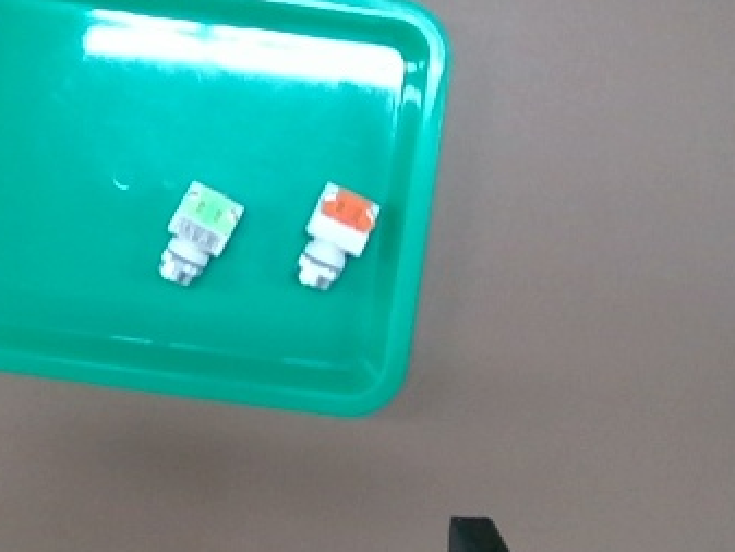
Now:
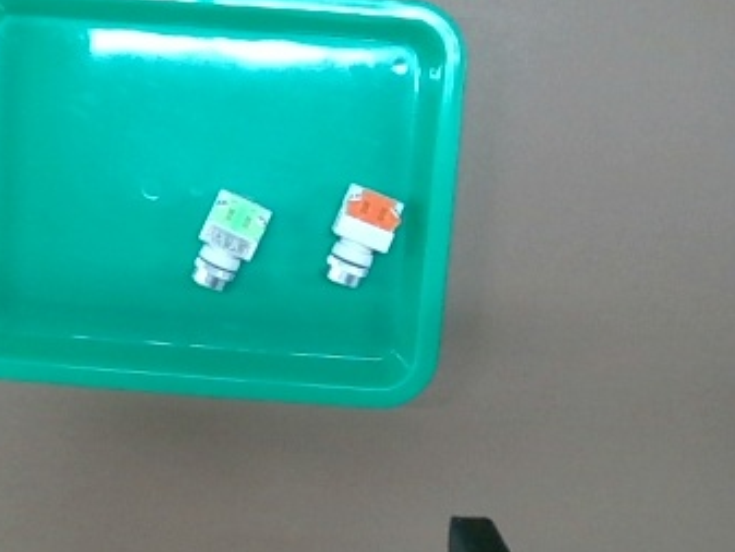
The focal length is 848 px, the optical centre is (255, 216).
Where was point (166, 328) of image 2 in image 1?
[130, 322]
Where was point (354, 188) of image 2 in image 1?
[330, 187]
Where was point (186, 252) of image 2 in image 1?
[154, 243]
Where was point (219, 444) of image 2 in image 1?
[177, 446]
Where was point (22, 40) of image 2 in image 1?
[1, 19]
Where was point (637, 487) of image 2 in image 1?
[609, 515]
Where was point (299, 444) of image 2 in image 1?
[261, 451]
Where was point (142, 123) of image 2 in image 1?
[118, 110]
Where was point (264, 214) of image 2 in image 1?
[236, 209]
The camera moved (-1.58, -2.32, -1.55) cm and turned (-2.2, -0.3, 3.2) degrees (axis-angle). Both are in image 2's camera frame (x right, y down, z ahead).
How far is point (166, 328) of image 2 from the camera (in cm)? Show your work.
Match in image 1: (130, 322)
Lens distortion: small
With the camera's turn undone = (130, 322) rotated by (2.2, 0.3, -3.2) degrees = (140, 296)
Parallax in y = 296 - 328 = -32 px
Pixels from centre = 296 - 216 = 80 px
Depth = (focal length * move down - pixels from centre * move ahead) / parallax = (848 * (-2.32) - 80 * (-1.55)) / (-32) = (-1967.36 - (-124)) / (-32) = -1843.36 / (-32) = 57.6 cm
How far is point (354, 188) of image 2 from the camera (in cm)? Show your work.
Match in image 1: (330, 187)
Lens distortion: small
With the camera's turn undone = (330, 187) rotated by (2.2, 0.3, -3.2) degrees = (332, 150)
Parallax in y = 150 - 188 = -38 px
Pixels from centre = 150 - 216 = -66 px
Depth = (focal length * move down - pixels from centre * move ahead) / parallax = (848 * (-2.32) - (-66) * (-1.55)) / (-38) = (-1967.36 - 102.3) / (-38) = -2069.66 / (-38) = 54.5 cm
